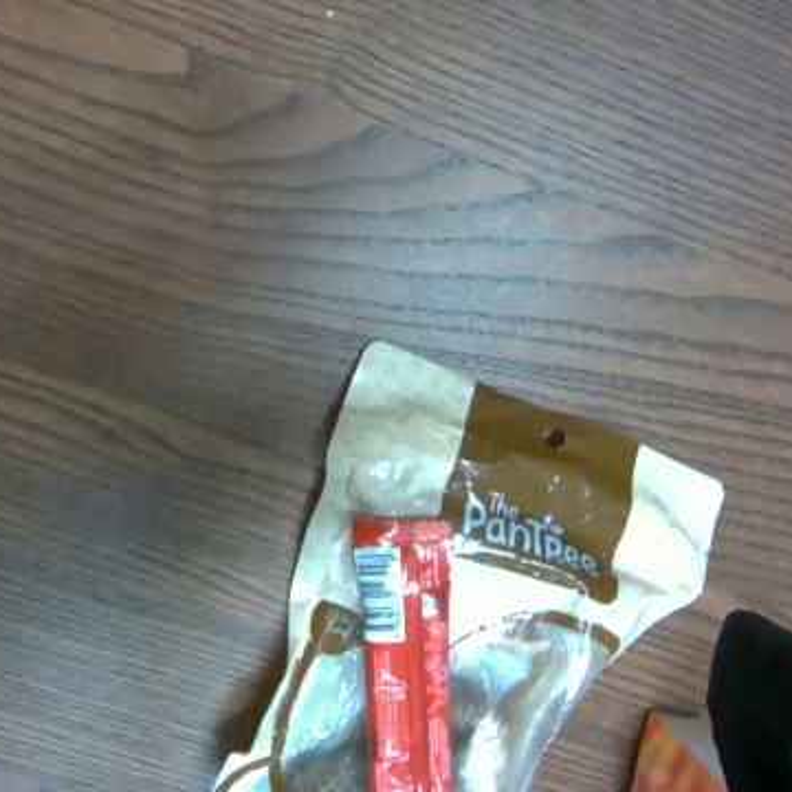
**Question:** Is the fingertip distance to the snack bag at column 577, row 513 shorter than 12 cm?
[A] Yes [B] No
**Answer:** B

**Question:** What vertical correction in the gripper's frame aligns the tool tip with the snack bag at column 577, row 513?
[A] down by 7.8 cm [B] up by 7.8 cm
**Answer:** A

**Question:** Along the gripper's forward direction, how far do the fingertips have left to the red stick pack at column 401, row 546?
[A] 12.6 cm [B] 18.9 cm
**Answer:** A

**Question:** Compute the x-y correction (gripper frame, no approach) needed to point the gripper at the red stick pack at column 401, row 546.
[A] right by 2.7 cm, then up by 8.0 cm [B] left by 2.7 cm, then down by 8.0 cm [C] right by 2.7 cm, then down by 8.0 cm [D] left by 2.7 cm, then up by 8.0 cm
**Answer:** C

